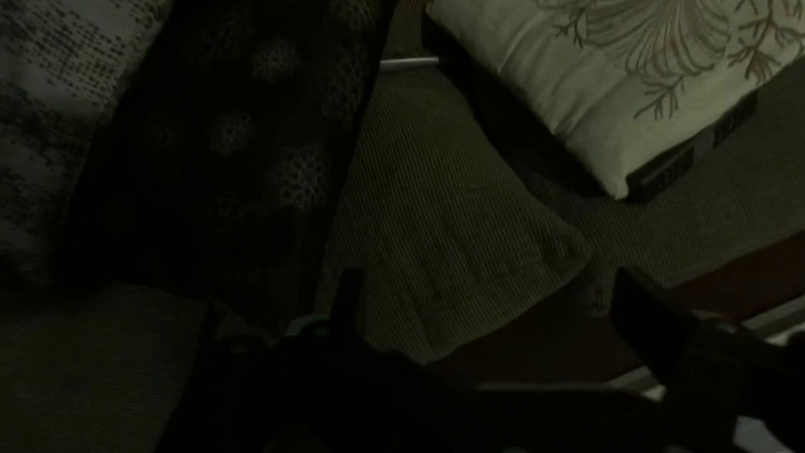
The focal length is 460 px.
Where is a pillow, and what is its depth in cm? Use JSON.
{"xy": [202, 209], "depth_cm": 48.7}
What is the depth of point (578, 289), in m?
0.622
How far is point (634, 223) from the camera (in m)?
0.594
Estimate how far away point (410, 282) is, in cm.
58.9
